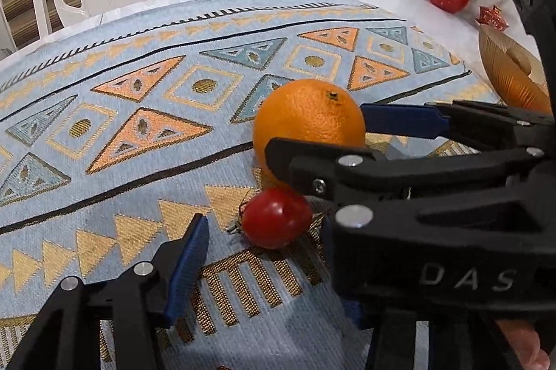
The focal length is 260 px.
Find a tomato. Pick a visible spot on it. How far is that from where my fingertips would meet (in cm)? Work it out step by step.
Where the fingertips would meet: at (262, 223), depth ≈ 13.1 cm
Tomato: at (275, 218), depth ≈ 10.6 cm
Ahead = object depth − fingertip depth = 10.6 − 13.1 = -2.5 cm
Right of the fingertips ≈ 0.5 cm
Down from the fingertips ≈ -0.9 cm
Straight-line distance = √(ahead² + right² + down²) = √((-2.5)² + 0.5² + (-0.9)²) = 2.7 cm
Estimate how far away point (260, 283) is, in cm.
10.9
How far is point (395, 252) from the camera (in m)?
0.045
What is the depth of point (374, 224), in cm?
4.7
